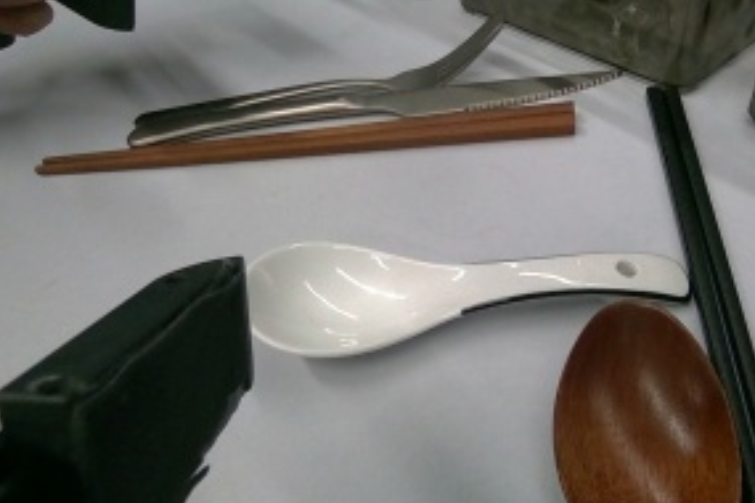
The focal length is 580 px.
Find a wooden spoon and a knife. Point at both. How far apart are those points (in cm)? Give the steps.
Wooden spoon: pixel (642, 432), depth ≈ 13.9 cm
Knife: pixel (467, 96), depth ≈ 25.8 cm
Gap across the image ≈ 11.7 cm
Depth gap = 25.8 − 13.9 = 11.9 cm
Straight-line distance = √(gap across the image² + depth gap²) = √(11.7² + 11.9²) = 16.7 cm
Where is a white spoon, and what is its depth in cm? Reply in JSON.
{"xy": [343, 300], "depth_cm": 17.4}
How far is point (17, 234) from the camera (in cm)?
24.5
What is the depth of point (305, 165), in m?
0.246
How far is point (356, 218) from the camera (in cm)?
21.8
